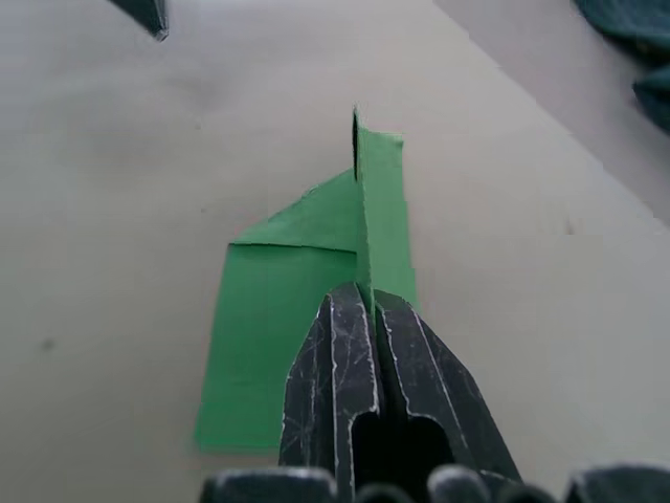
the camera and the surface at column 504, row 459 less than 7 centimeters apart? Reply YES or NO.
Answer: YES
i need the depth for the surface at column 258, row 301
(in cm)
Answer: I'd say 13.7 centimeters.
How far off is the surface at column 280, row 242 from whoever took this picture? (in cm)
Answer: It's about 14.7 centimeters away.
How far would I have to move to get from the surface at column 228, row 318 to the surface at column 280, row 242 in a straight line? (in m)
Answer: They're about 0.031 meters apart.
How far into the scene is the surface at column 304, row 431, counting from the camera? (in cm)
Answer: Estimated at 5.7 centimeters.
